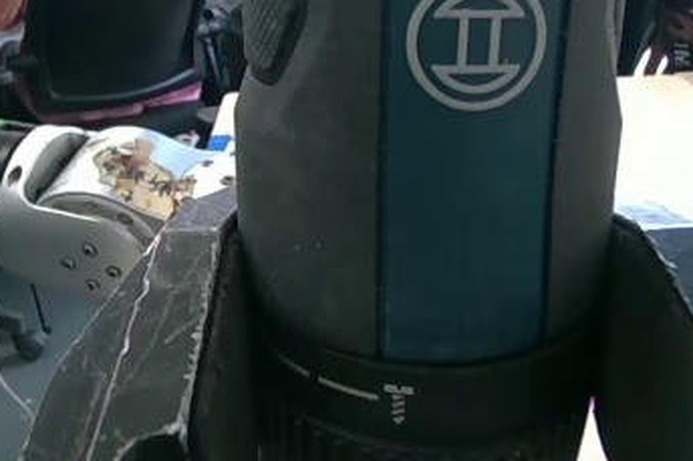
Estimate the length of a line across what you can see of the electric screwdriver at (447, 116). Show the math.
Actual span ≈ 3.5 cm
Edges: (238, 115), (617, 117)
Span in the image = √((617 - 238)² + (117 - 115)²) = 379 px
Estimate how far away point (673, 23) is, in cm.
97.8
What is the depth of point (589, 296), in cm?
7.8
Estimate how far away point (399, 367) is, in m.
0.07
